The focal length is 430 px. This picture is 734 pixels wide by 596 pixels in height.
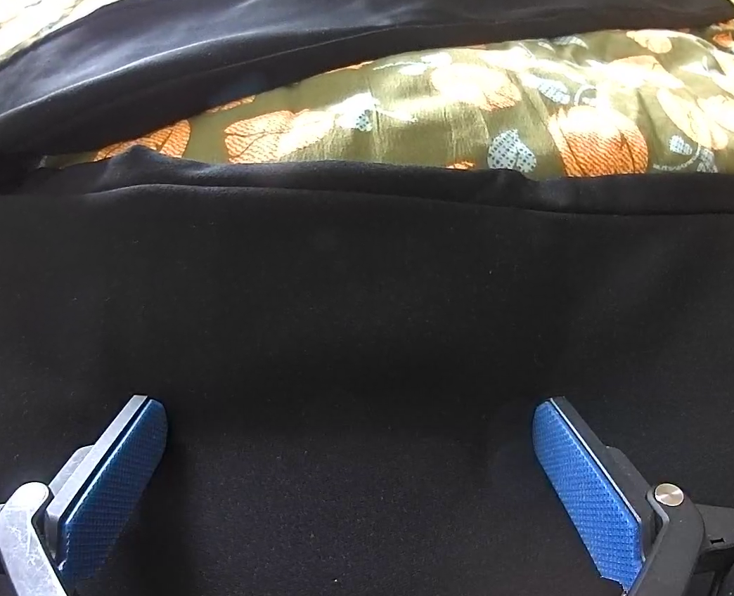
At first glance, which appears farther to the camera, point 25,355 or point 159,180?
point 159,180

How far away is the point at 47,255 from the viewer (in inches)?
4.96

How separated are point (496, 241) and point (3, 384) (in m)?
0.17

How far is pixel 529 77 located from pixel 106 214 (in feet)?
0.61

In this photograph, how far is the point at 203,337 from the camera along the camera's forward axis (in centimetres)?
11.5

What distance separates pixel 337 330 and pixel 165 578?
0.08 metres

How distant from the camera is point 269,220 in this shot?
0.422ft

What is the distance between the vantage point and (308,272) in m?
0.12

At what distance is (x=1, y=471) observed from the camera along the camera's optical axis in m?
0.09

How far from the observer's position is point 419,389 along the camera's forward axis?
0.11 meters

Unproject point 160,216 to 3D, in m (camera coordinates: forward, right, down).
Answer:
(0.130, -0.068, -0.027)

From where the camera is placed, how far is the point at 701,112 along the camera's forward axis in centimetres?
16.1

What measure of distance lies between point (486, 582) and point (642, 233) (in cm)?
12.1

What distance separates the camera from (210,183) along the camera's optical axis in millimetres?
136

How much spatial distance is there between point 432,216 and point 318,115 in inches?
2.65

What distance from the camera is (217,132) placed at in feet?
0.52

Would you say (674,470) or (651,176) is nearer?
(674,470)

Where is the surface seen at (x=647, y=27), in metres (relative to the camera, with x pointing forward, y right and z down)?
(0.236, 0.222, -0.206)

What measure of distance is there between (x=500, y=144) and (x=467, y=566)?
0.14 meters

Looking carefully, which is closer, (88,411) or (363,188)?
(88,411)

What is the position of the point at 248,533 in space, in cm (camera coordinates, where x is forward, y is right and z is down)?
(9.2, -2.8, 5.8)
